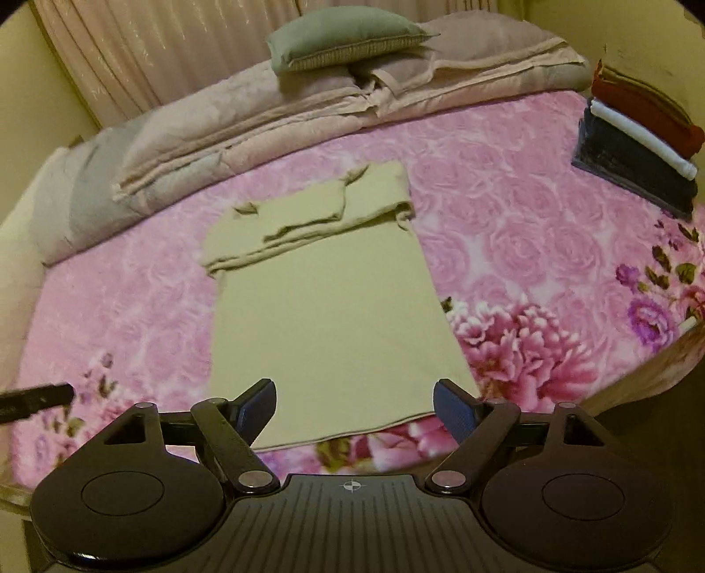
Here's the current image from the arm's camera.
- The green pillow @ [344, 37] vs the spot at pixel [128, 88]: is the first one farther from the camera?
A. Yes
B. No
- B.
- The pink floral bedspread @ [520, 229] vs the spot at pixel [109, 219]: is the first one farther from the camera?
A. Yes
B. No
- B.
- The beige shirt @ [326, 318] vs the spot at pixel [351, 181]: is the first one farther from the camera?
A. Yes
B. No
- B.
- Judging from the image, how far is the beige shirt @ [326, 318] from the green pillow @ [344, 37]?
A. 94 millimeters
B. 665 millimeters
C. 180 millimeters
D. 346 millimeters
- B.
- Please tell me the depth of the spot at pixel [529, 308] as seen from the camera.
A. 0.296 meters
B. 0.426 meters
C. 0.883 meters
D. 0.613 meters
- B.
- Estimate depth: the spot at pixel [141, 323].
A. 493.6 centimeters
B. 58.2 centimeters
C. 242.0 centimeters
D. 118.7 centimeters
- B.
